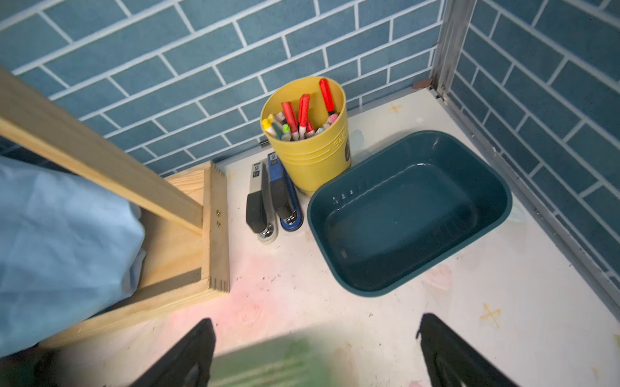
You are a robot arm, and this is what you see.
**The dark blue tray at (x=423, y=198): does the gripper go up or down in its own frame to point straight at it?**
It's down in the gripper's frame.

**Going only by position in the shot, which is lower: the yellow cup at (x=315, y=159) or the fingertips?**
In the shot, the fingertips appear lower than the yellow cup at (x=315, y=159).

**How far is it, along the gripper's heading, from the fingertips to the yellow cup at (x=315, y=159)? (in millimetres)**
Looks like 224 millimetres.

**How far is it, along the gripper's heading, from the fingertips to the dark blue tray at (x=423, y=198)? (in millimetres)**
Looks like 260 millimetres.

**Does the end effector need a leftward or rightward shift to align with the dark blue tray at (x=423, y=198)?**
Right!

